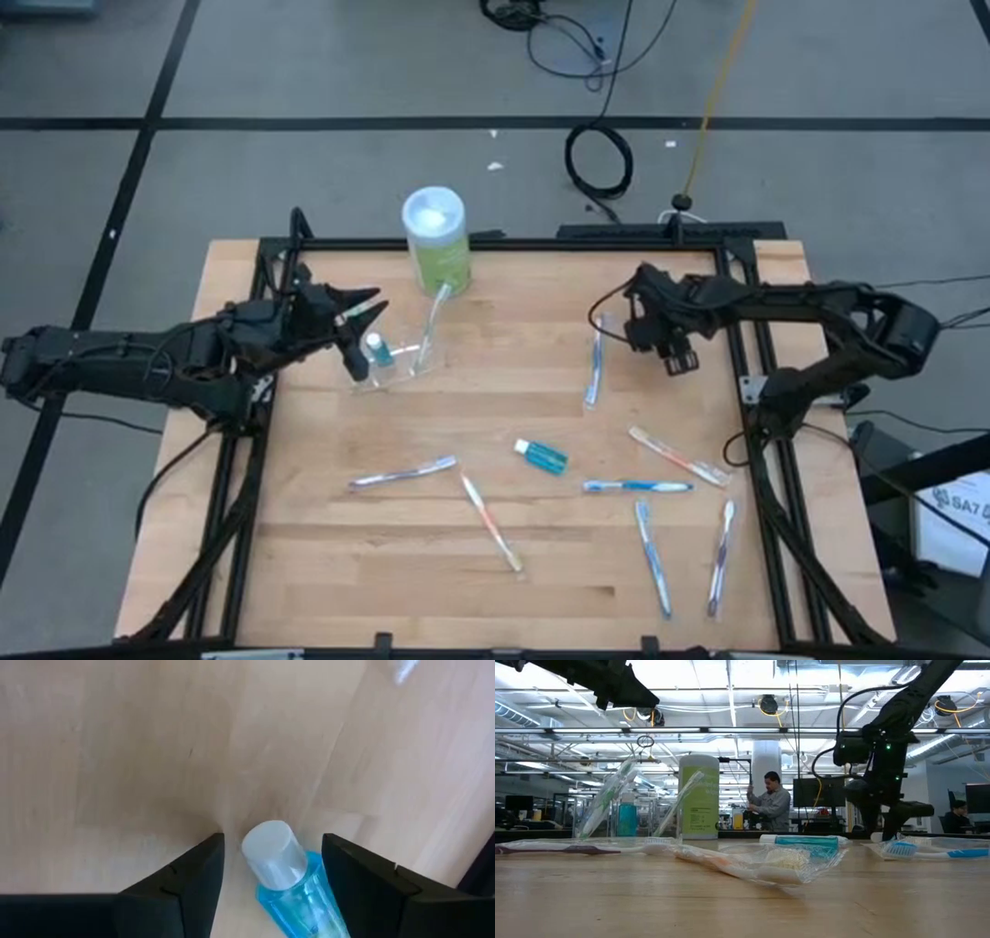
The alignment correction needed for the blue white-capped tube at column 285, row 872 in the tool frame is 0.5 centimetres right and 0.7 centimetres down.
